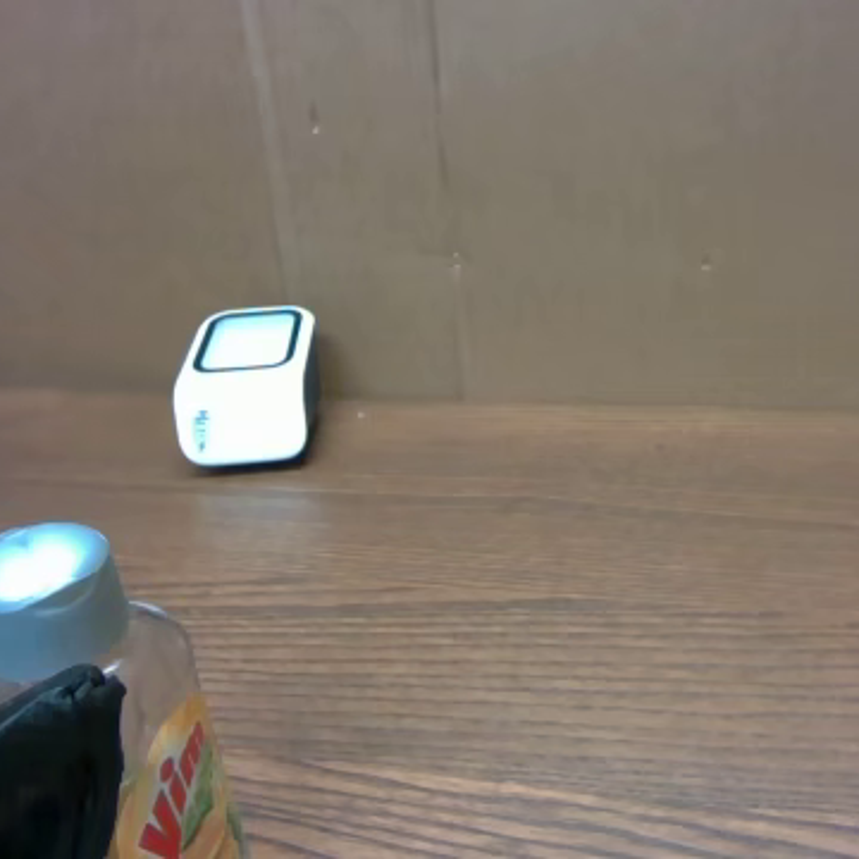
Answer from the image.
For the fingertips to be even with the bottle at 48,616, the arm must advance 6.2 cm.
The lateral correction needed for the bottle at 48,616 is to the left.
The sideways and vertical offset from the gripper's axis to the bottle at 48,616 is 10.3 cm left and 3.5 cm down.
